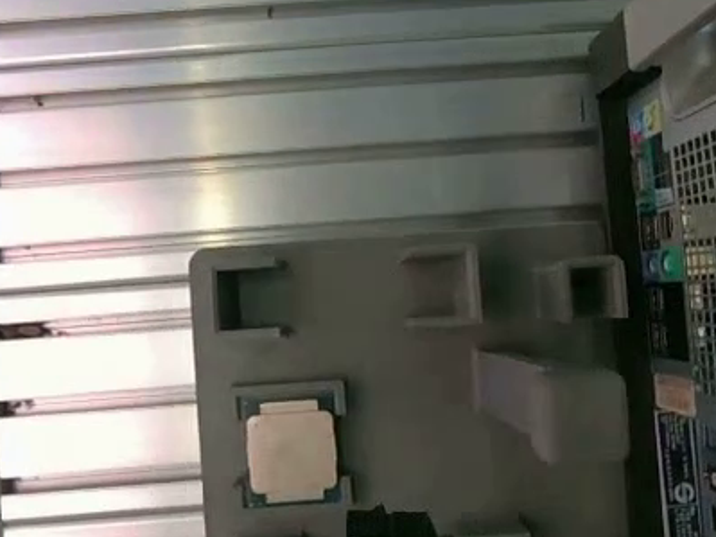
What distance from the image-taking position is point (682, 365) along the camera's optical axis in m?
0.326

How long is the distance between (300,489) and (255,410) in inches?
1.74

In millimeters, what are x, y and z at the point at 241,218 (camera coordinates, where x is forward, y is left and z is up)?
(369, 61, 26)

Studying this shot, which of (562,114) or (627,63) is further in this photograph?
(562,114)

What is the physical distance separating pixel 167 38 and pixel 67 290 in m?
0.142

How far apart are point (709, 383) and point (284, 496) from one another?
0.661 feet

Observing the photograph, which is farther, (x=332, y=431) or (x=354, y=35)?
(x=354, y=35)

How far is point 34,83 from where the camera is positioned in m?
0.369

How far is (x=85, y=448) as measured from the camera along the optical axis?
0.362 m

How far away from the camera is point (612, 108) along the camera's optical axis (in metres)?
0.362

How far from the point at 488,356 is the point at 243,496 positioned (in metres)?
0.138

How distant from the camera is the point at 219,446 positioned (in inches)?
14.05

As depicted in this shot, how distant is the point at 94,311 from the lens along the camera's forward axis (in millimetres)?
366

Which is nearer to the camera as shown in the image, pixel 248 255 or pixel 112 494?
pixel 248 255

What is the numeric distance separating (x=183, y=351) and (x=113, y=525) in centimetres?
9.6

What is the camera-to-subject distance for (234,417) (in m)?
0.348

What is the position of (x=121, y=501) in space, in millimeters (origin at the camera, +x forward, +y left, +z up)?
(362, 122, -120)

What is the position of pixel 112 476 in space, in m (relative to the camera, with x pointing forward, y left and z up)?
(0.362, 0.127, -0.107)

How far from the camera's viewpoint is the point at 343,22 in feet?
1.234

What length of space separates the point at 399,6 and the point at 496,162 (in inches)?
3.87

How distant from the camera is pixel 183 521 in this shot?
36.3cm
